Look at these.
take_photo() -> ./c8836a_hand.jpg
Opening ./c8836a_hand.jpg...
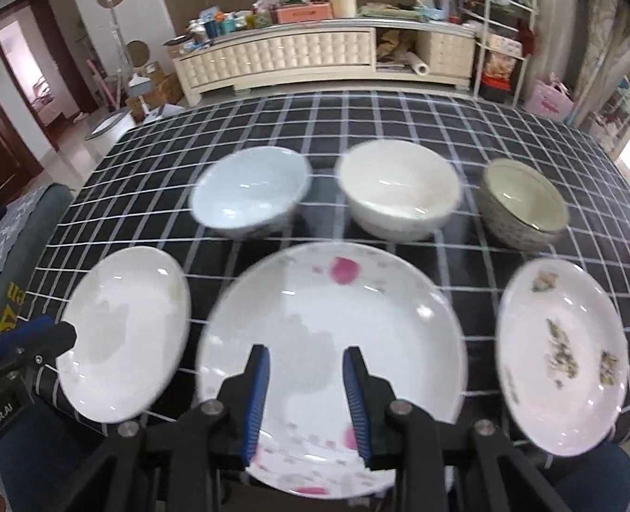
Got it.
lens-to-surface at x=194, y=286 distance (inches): 10.3
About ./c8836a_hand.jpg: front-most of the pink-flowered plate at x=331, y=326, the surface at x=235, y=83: pink-flowered plate at x=331, y=326
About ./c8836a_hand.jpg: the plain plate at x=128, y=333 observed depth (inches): 9.1
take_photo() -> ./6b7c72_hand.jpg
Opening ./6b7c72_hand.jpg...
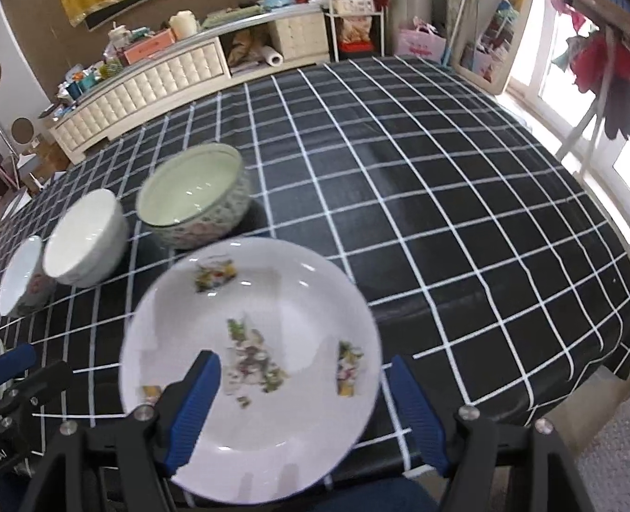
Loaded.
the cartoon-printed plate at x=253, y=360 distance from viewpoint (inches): 7.2
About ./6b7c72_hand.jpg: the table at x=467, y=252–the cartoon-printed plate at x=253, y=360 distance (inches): 7.5
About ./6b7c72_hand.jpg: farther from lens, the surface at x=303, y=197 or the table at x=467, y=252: surface at x=303, y=197
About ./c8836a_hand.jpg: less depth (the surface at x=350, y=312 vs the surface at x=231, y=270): surface at x=350, y=312
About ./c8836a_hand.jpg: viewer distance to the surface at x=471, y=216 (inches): 11.0
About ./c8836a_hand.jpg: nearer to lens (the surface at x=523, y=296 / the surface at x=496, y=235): surface at x=523, y=296
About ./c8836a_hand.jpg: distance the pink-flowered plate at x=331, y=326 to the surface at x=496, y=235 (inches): 7.1
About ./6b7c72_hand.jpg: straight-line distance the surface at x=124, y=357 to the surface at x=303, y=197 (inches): 8.1
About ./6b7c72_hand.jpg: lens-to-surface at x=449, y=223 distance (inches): 9.2
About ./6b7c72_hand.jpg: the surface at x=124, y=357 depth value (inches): 6.4
